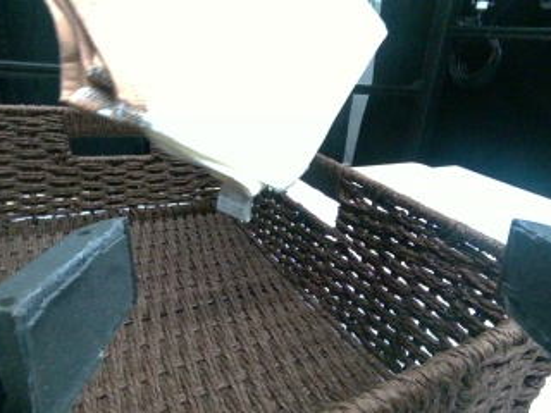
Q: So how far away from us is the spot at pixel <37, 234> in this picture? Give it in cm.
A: 36.3 cm.
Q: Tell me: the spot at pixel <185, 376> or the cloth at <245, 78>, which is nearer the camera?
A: The cloth at <245, 78>.
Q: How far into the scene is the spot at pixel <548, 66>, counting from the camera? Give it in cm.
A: 86.4 cm.
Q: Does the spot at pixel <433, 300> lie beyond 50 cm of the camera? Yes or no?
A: No.
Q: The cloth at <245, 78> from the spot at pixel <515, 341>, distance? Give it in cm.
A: 16.5 cm.
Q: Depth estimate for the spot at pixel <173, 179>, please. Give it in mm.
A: 433 mm.
